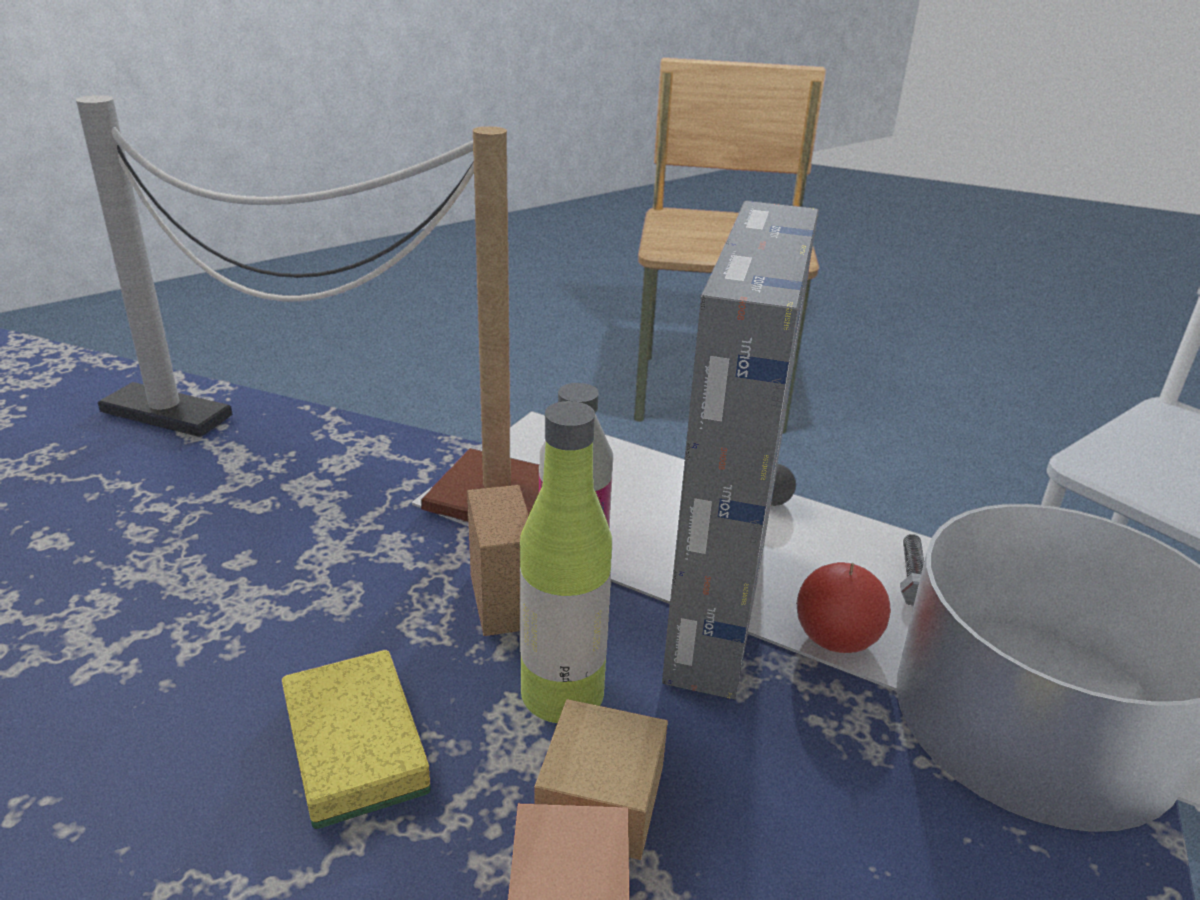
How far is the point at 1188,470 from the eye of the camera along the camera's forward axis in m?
1.533

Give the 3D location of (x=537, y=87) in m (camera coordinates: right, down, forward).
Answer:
(-0.256, -1.483, 3.862)

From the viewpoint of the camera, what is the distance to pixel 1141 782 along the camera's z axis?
0.571 m

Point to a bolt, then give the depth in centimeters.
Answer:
(912, 567), 79.1 centimeters

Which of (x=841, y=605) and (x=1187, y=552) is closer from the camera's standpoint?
(x=841, y=605)

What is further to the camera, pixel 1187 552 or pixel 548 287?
pixel 548 287

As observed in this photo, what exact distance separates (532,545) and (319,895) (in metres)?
0.234

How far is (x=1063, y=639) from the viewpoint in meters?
0.743

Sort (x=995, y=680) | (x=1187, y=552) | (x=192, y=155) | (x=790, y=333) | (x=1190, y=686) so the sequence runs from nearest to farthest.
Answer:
(x=790, y=333) → (x=995, y=680) → (x=1190, y=686) → (x=1187, y=552) → (x=192, y=155)

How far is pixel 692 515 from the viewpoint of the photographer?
0.609 m

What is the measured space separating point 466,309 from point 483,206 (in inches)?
95.99

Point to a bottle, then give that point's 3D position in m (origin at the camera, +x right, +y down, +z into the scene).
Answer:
(565, 572), at (-0.022, 0.076, 0.589)

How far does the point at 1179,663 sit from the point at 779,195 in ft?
13.126

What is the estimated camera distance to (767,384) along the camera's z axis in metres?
0.549

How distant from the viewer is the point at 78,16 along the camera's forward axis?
108.77 inches

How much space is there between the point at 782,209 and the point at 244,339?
250.7 centimetres

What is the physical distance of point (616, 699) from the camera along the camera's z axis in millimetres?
679

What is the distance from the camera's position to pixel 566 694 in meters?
0.644

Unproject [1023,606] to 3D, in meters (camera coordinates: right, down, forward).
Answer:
(0.335, 0.124, 0.746)
